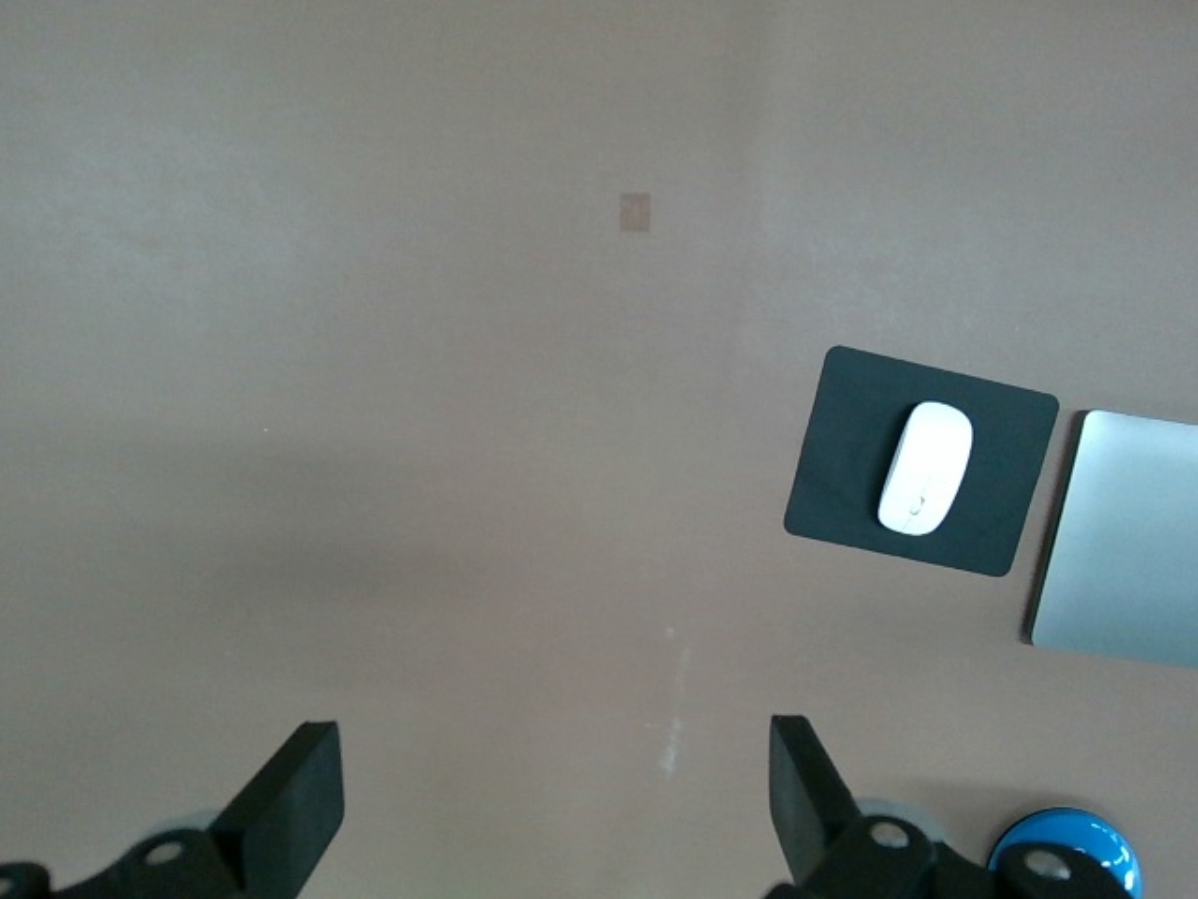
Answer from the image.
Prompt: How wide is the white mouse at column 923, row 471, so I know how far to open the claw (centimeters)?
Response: Roughly 6.0 centimeters.

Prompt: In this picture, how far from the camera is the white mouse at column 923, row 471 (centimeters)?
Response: Approximately 59.3 centimeters.

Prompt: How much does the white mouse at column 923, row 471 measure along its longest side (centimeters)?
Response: I'd put the white mouse at column 923, row 471 at 11.4 centimeters.

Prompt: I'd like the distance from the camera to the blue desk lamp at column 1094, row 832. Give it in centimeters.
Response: 65.4 centimeters, roughly.

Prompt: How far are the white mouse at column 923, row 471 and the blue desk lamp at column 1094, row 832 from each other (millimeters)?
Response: The distance is about 382 millimeters.

